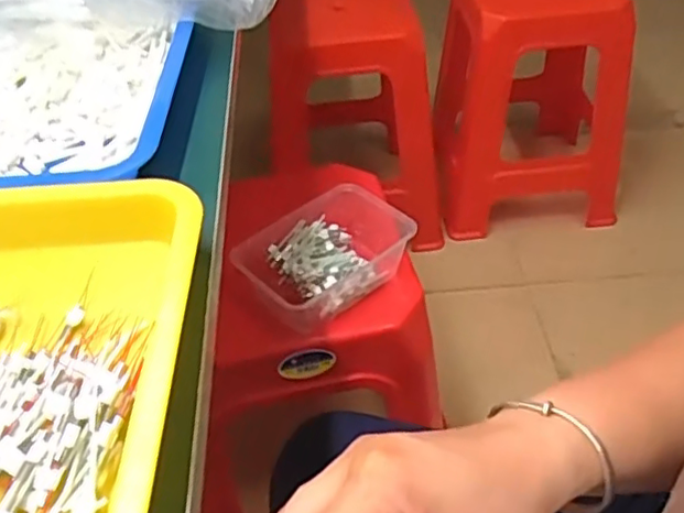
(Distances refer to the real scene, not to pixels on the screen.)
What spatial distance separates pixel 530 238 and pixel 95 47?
1.009 metres

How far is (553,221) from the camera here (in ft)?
4.617

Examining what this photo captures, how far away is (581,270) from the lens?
53.03 inches

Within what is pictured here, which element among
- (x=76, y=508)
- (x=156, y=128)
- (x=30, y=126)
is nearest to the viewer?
(x=76, y=508)

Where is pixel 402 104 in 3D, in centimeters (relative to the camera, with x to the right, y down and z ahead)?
(11.1, -28.0, 126.7)

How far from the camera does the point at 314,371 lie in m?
0.703

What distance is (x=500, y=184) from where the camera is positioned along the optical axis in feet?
4.637

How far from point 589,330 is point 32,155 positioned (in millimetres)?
1103

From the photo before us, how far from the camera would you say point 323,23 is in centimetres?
120.4

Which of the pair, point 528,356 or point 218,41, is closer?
point 218,41

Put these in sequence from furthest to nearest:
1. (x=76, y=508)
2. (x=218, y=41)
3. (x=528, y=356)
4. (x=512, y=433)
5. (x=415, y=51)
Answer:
(x=528, y=356)
(x=415, y=51)
(x=218, y=41)
(x=512, y=433)
(x=76, y=508)

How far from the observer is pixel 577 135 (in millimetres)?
1662

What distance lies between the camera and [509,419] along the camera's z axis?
0.328 metres

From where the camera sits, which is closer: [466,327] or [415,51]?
[415,51]

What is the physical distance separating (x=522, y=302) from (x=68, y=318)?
109.4cm

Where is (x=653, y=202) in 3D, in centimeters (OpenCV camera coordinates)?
(66.2, -11.6, 148.0)

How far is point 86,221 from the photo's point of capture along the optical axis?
403mm

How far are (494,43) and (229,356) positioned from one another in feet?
2.492

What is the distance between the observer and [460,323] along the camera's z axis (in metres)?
1.316

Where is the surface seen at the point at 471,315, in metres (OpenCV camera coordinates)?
(0.248, 0.113, 1.322)

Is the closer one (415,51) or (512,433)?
(512,433)

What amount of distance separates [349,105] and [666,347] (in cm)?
125.7

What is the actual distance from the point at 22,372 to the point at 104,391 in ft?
0.161
